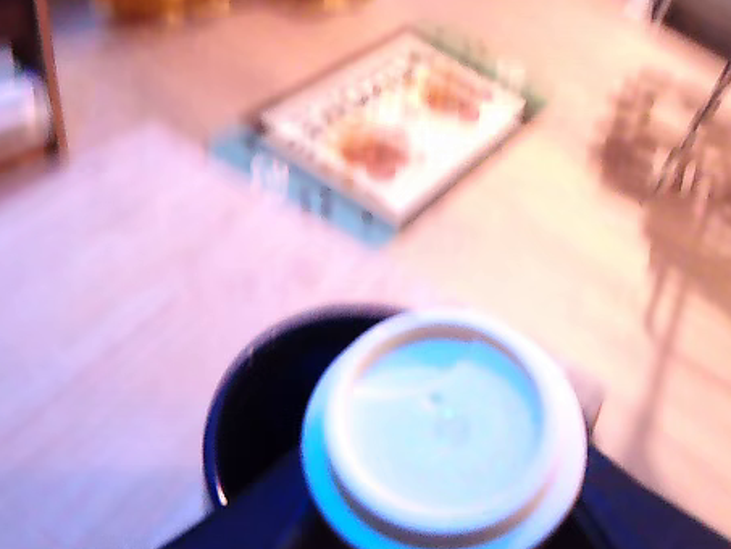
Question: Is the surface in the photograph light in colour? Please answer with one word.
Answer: Yes

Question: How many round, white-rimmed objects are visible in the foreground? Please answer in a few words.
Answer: One round object

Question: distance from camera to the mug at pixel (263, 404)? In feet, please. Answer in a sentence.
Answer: The depth is 0.7 ft.

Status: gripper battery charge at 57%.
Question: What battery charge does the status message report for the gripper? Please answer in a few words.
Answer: 57%

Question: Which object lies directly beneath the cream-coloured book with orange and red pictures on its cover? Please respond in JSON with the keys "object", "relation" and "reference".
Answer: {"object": "blue-green book", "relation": "under", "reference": "cream-coloured book"}

